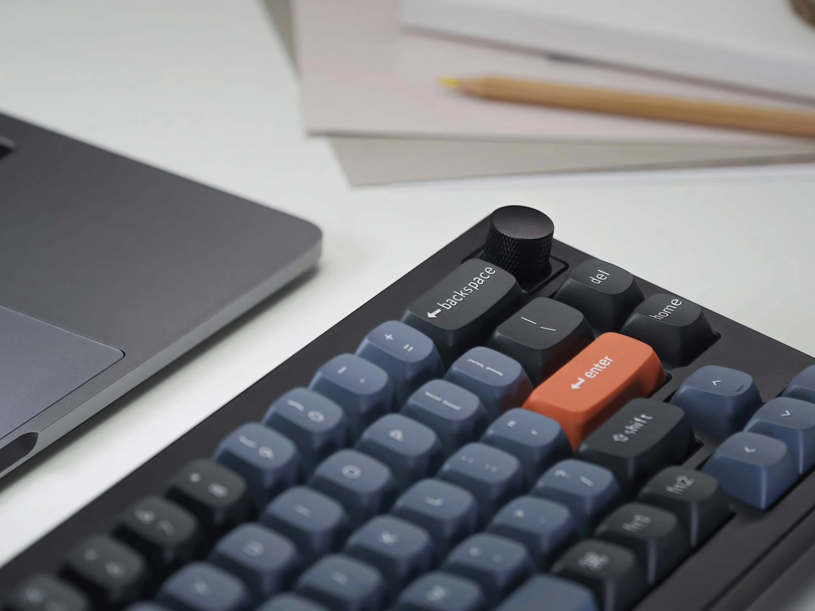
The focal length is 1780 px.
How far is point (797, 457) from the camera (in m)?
0.42
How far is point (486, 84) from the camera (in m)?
0.64
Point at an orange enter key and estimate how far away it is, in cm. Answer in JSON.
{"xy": [597, 384], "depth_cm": 43.2}
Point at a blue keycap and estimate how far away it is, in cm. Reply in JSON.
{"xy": [753, 468], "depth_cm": 41.2}
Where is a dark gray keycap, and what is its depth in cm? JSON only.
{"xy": [465, 306], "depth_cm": 45.2}
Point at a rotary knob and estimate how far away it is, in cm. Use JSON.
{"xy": [519, 241], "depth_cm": 47.2}
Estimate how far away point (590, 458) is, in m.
0.41
